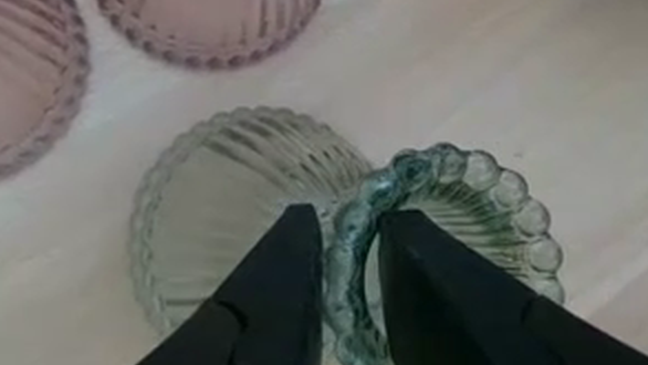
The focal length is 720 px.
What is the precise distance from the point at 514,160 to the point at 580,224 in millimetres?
27

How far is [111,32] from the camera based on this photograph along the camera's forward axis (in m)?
0.19

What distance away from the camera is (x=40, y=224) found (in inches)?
7.11

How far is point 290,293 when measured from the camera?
3.09 inches

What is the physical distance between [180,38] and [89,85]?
0.03 m

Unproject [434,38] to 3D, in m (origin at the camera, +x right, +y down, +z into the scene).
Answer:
(0.032, -0.042, 0.209)

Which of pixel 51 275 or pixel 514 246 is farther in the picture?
pixel 51 275

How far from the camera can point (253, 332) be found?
0.07 m

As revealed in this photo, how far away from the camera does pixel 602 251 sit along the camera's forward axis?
216 mm

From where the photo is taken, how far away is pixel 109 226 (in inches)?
7.26

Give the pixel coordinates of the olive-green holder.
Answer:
(208, 209)

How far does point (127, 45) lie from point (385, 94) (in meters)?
0.07

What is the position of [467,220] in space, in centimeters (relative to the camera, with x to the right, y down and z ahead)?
(2.2, 0.5, 11.2)

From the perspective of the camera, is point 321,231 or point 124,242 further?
point 124,242

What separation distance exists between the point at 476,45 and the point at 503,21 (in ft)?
0.04

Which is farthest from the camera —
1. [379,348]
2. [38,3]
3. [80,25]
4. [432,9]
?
[432,9]

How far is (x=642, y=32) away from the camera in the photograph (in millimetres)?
224

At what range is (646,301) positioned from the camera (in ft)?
1.25
